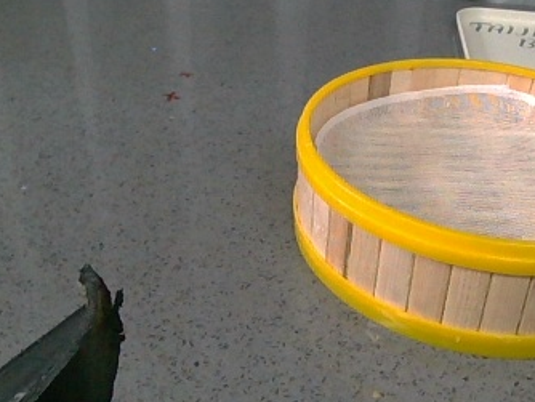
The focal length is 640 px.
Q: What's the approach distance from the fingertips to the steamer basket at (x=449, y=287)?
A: around 148 millimeters
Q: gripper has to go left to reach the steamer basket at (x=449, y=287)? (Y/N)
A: N
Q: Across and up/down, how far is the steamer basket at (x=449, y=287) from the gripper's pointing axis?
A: right: 48 millimeters, then down: 114 millimeters
